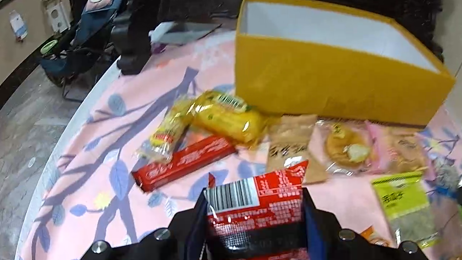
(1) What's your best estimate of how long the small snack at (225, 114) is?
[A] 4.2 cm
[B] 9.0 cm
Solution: B
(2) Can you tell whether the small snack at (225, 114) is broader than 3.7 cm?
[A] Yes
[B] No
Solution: A
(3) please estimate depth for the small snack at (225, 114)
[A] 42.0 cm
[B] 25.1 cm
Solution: B
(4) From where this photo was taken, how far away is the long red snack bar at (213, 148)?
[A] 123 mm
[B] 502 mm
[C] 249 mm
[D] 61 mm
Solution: C
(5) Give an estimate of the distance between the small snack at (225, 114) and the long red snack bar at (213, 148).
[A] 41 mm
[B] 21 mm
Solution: A
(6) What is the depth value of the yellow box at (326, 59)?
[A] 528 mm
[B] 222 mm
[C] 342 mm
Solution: B
